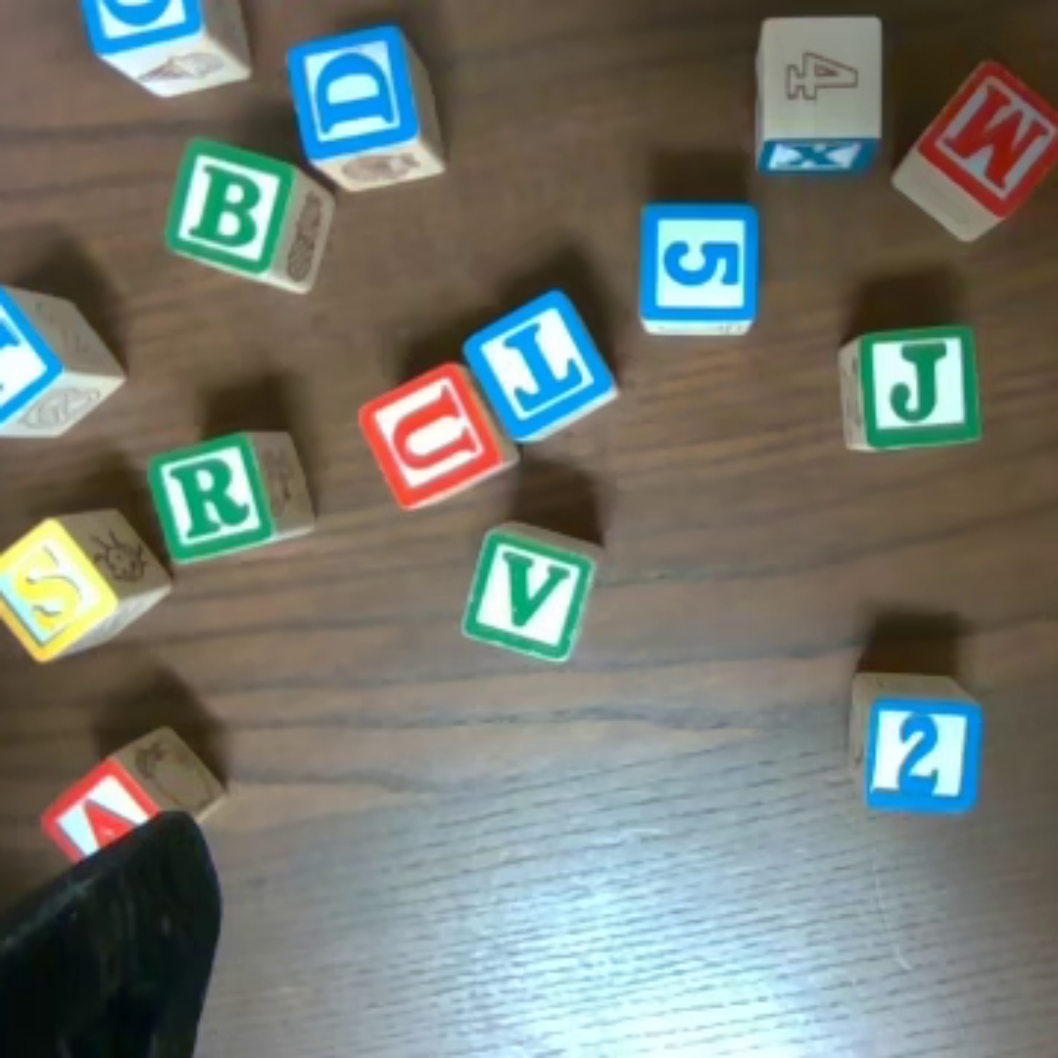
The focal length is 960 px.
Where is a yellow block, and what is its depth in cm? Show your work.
Location: (48, 589)
Endpoints: (11, 546), (81, 633)
Apparent size = sqrt((81 - 11)^2 + (633 - 546)^2) = 112 px
Physical size ≈ 3.0 cm
Distance from the camera = focal length * physical size / apparent size = 960 * 3.0 / 112 = 25.7 cm
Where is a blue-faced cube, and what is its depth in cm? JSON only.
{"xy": [171, 42], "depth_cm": 24.6}
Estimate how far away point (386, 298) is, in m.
0.279
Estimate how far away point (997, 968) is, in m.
0.289
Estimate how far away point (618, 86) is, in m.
0.272
